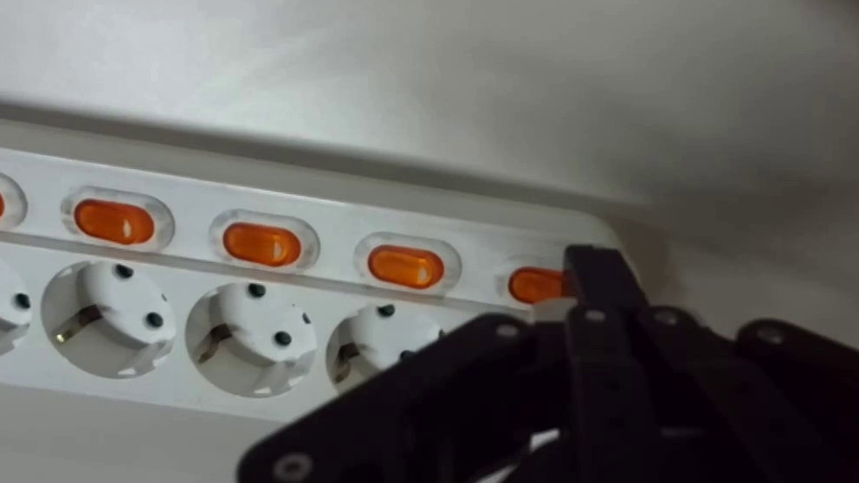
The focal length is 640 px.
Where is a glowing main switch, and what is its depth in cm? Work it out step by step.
Position in the image: (265, 245)
Edge pixels: (223, 239), (301, 251)
Size in pixels = sqrt((301 - 223)^2 + (251 - 239)^2) = 79 px
Real size ≈ 2.3 cm
Depth = focal length * real size / size in pixels = 640 * 2.3 / 79 = 18.6 cm
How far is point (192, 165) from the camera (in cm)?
19.0
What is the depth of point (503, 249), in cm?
18.7
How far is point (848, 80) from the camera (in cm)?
20.8
